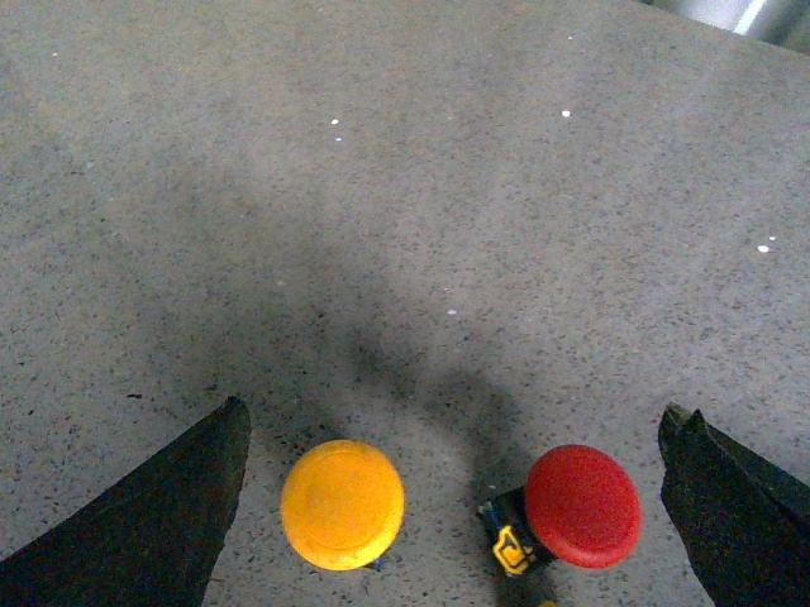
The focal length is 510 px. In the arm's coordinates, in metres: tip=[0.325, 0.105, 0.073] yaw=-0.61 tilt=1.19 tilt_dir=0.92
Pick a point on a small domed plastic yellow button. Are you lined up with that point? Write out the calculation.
Small domed plastic yellow button: at (343, 505)
Where the gripper would land if it went straight down: (406, 509)
Error right in the image ≈ -0.019 m
Error up in the image ≈ -0.001 m
Image right, in the arm's axes = (cos(yaw), sin(yaw)) = (cos(-0.61), sin(-0.61)) = (0.820, -0.573)
Image up, in the arm's axes = (-sin(yaw), cos(yaw)) = (0.573, 0.820)
Move = error right × image right + error up × image up = -0.019 × (0.820, -0.573) + (-0.001) × (0.573, 0.820) = (-0.016, 0.010) m
Target = tip + move = (0.325, 0.105) + (-0.016, 0.010) = (0.309, 0.115) m
Length of the move = √((-0.016)² + 0.010²) = 0.019 m
Lined up (within 0.02 m)? 0.019 < 0.02, so yes
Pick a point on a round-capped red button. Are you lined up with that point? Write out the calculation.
Round-capped red button: at (582, 505)
Where the gripper would land if it went straight down: (406, 509)
Error right in the image ≈ 0.055 m
Error up in the image ≈ 0.003 m
Image right, in the arm's axes = (cos(yaw), sin(yaw)) = (cos(-0.61), sin(-0.61)) = (0.820, -0.573)
Image up, in the arm's axes = (-sin(yaw), cos(yaw)) = (0.573, 0.820)
Move = error right × image right + error up × image up = 0.055 × (0.820, -0.573) + 0.003 × (0.573, 0.820) = (0.047, -0.029) m
Target = tip + move = (0.325, 0.105) + (0.047, -0.029) = (0.372, 0.076) m
Length of the move = √(0.047² + (-0.029)²) = 0.055 m
Lined up (within 0.02 m)? 0.055 ≥ 0.02, so no
